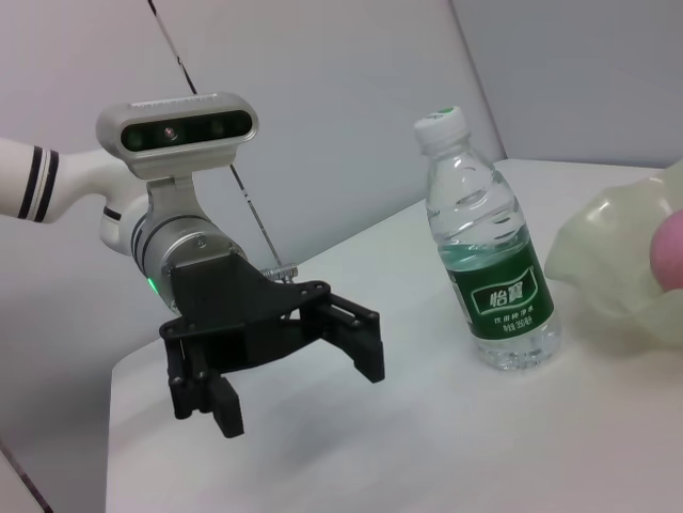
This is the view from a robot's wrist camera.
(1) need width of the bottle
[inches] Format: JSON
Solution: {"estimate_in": 2.3}
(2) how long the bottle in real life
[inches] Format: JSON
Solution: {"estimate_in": 6.9}
